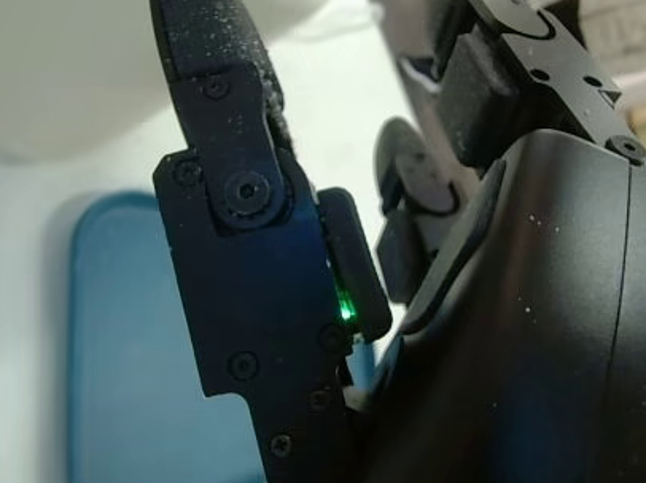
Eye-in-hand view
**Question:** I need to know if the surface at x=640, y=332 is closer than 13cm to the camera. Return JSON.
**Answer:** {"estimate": true}

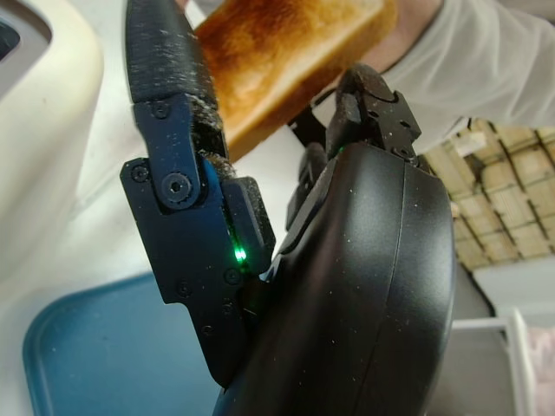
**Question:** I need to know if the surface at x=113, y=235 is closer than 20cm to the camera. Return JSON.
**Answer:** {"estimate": false}

